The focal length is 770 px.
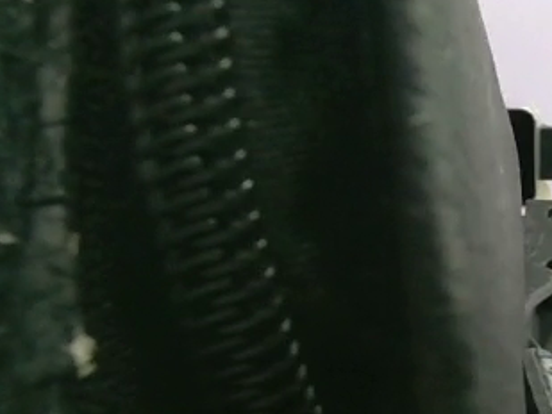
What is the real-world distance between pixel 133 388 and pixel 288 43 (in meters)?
0.03

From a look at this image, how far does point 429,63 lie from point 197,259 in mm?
27

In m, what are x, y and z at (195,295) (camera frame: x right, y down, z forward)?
(-0.007, 0.008, 0.071)

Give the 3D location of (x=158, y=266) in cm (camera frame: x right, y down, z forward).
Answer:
(-1.0, 0.5, 7.1)

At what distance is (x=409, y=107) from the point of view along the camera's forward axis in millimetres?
67

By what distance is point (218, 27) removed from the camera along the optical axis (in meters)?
0.07

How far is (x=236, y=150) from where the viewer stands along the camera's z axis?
0.07 meters

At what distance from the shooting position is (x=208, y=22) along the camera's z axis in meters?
0.07

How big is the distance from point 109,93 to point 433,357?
36mm

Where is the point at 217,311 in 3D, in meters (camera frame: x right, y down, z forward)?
(-0.005, 0.009, 0.070)

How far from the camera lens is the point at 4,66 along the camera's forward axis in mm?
69

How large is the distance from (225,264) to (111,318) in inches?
0.42

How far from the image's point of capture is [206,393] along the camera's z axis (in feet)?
0.23

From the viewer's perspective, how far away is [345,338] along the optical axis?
7.1 centimetres

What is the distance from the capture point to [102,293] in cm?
7.2

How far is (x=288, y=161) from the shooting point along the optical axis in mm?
72
